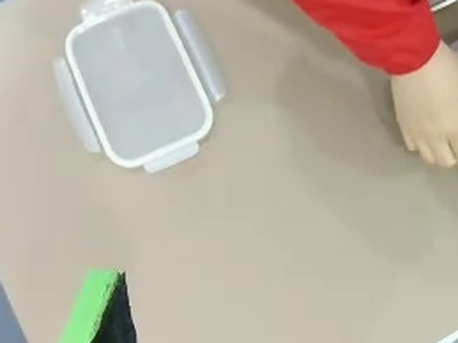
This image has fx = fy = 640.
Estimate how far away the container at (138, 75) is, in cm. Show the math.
Actual size ≈ 18.3 cm
Opposite edges: (105, 155), (170, 15)
Size in pixels = √((170 - 105)² + (155 - 15)²) = 154 px
Depth = focal length · actual size / size in pixels = 640 · 18.3 / 154 = 76.1 cm
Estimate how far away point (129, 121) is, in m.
0.709
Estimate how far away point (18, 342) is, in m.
1.406
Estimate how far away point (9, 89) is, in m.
0.700
